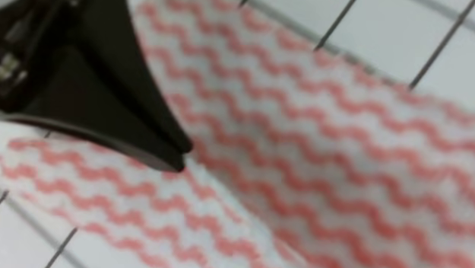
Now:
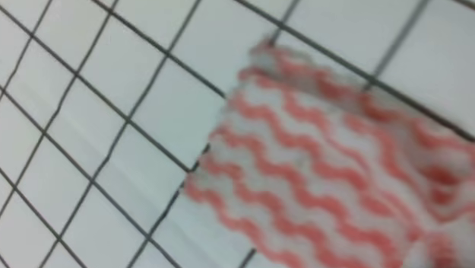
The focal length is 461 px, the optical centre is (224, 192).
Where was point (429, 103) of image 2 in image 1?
[286, 15]
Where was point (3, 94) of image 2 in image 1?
out of view
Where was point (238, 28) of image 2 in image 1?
out of view
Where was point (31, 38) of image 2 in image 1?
out of view
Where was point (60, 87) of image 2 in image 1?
out of view
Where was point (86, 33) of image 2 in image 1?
out of view
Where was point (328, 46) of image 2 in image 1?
out of view
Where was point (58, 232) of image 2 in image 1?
out of view
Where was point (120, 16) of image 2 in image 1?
out of view
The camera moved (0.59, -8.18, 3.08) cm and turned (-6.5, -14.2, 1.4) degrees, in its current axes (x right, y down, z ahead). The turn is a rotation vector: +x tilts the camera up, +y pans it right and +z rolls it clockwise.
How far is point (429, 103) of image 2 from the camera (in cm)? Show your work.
Same point in image 1: (286, 15)
Lens distortion: small
Corrected for the turn = (286, 15) rotated by (6.5, 14.2, -1.4) degrees = (410, -66)
Shift in y = -66 - 103 = -169 px
Pixels from centre = -66 - 192 = -258 px
Depth = (focal length × move down - pixels from centre × move ahead) / shift = (461 × (-8.18) - (-258) × 3.08) / (-169) = (-3770.98 - (-794.64)) / (-169) = -2976.34 / (-169) = 17.6 cm
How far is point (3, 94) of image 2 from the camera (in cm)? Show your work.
Same point in image 1: out of view, so can't triangulate
Depth ≈ 29.4 cm
